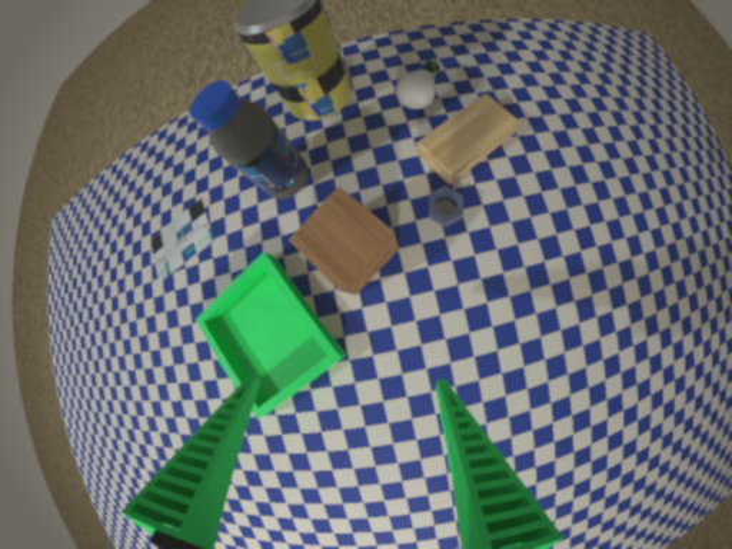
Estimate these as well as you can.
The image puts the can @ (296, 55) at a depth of 17 centimeters.
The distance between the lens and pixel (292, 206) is 25 centimeters.
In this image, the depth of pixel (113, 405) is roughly 27 centimeters.
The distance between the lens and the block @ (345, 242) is 19 centimeters.
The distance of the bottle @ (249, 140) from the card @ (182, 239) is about 16 centimeters.
